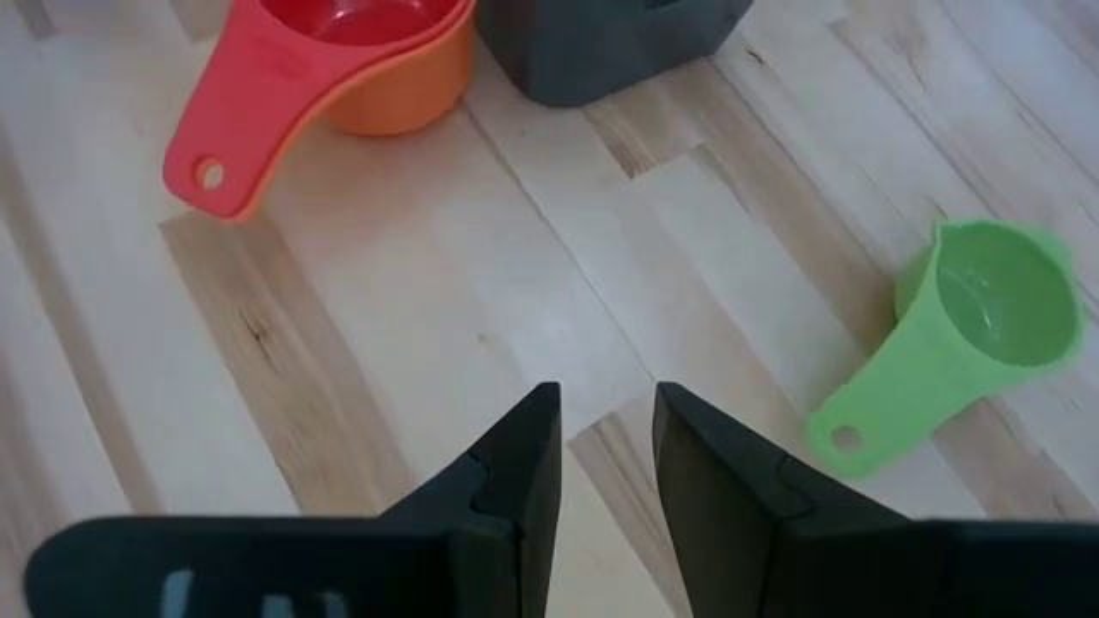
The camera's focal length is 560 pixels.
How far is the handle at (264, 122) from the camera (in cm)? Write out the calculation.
Physical size ≈ 6.3 cm
Edges: (221, 217), (304, 36)
Size in the image = √((304 - 221)² + (217 - 36)²) = 199 px
Depth = focal length × physical size / size in the image = 560 × 6.3 / 199 = 17.7 cm
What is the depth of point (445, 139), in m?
0.238
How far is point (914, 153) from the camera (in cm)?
28.1
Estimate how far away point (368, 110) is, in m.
0.210
